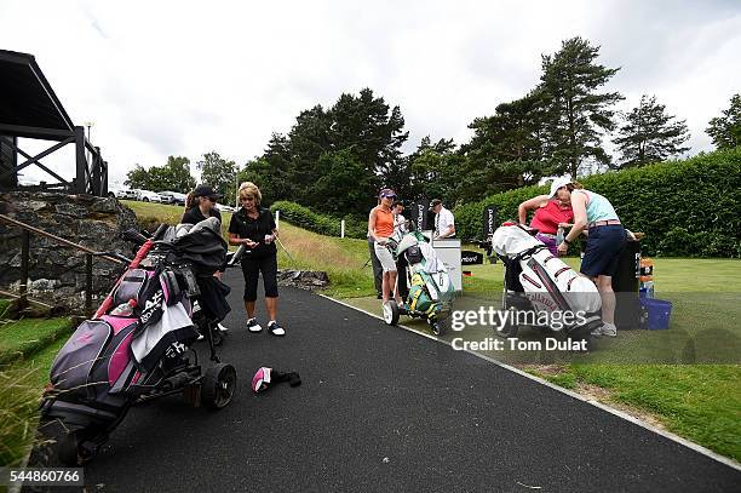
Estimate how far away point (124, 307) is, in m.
2.21
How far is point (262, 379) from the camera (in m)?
3.12
